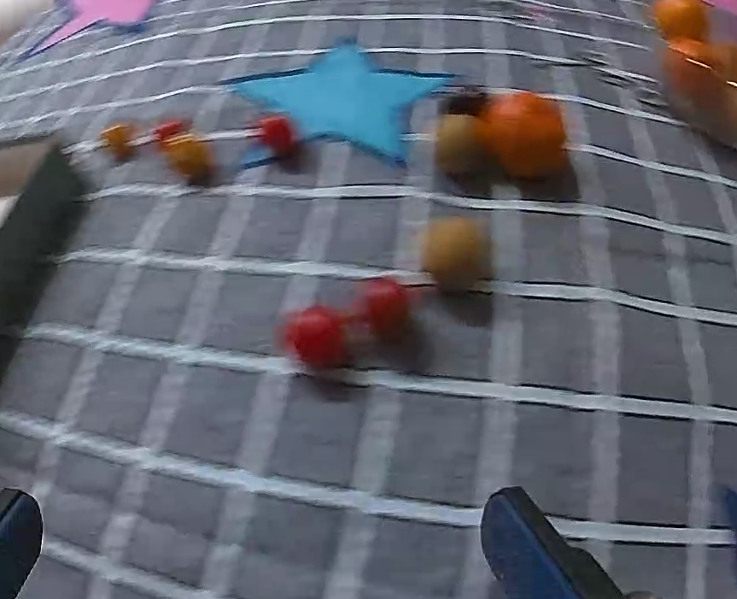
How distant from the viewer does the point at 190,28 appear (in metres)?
0.347

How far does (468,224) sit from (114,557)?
0.170m

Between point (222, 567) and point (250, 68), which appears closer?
point (222, 567)

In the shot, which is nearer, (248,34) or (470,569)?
(470,569)

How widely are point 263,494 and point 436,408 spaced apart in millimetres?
63

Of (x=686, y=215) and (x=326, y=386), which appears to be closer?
(x=326, y=386)

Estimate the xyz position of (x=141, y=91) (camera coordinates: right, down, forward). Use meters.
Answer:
(-0.141, -0.140, 0.302)

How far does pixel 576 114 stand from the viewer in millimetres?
252

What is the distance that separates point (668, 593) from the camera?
0.424 ft

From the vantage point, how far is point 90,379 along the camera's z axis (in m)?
0.185

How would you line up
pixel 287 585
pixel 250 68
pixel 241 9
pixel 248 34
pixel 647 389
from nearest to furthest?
pixel 287 585 < pixel 647 389 < pixel 250 68 < pixel 248 34 < pixel 241 9

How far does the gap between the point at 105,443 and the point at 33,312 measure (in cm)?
8.3

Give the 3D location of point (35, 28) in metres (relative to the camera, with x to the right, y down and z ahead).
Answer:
(-0.329, -0.299, 0.419)

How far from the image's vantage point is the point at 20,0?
88.8 cm

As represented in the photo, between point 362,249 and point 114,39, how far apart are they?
1.052 ft

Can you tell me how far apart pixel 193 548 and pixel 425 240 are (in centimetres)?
13.2

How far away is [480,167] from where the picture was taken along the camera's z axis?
22.5 centimetres

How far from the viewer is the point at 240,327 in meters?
0.194

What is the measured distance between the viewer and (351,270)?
0.673ft

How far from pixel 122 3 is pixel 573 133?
426 mm

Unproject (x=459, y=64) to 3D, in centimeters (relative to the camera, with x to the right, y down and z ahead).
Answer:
(5.8, -13.5, 28.2)

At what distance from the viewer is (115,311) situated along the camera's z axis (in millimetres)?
203

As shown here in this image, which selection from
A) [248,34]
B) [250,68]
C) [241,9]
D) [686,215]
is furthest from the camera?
[241,9]
